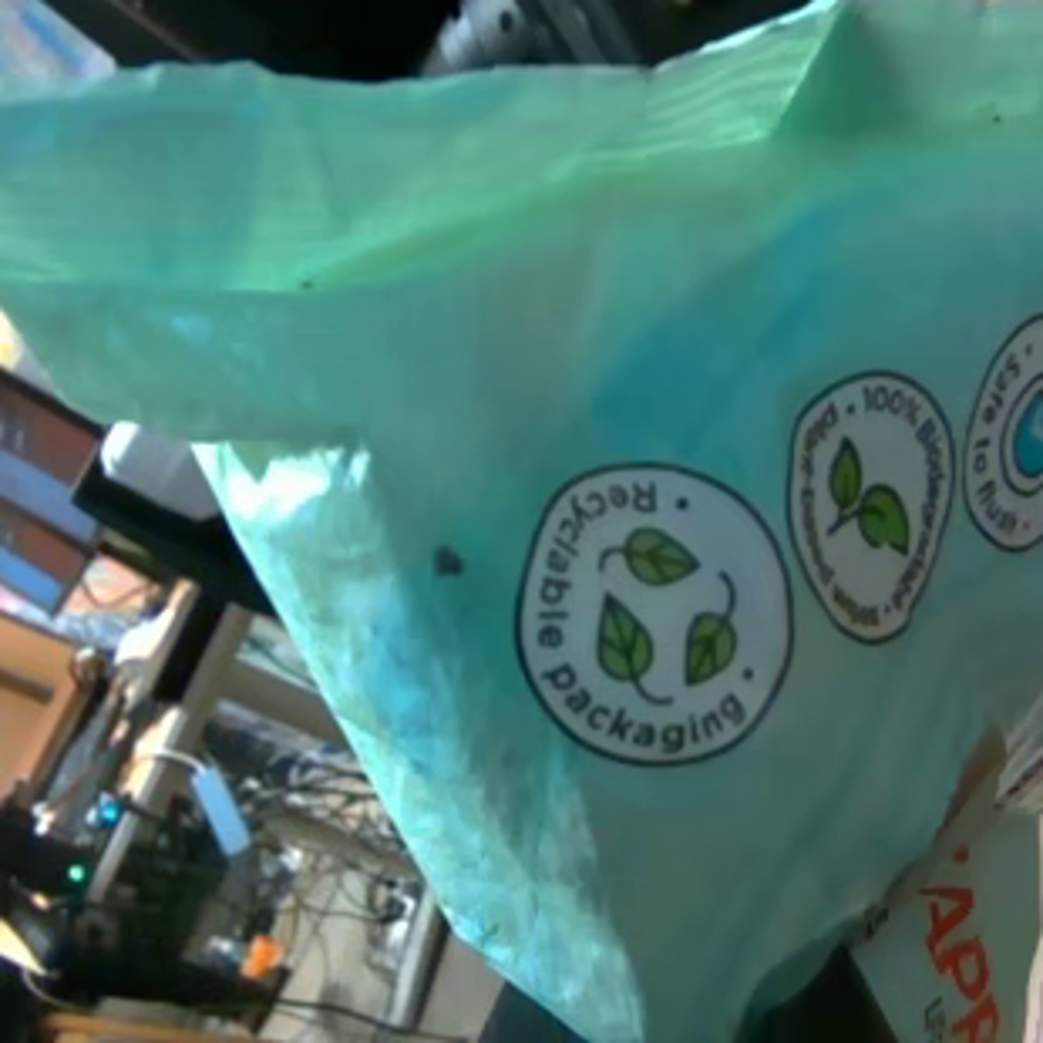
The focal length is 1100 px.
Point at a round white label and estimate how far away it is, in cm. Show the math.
Position in the image: (657, 637)
Edges: (654, 465), (654, 765)
Size in the image = 765 − 465 = 300 px
Real size ≈ 1.9 cm
Distance from the camera = focal length × real size ÷ size in the image = 1100 × 1.9 ÷ 300 = 7.0 cm
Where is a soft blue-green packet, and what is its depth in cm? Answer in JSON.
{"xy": [671, 365], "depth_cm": 6.7}
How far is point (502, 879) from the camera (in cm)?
6.9
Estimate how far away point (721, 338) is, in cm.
6.8
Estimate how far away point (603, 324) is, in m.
0.066
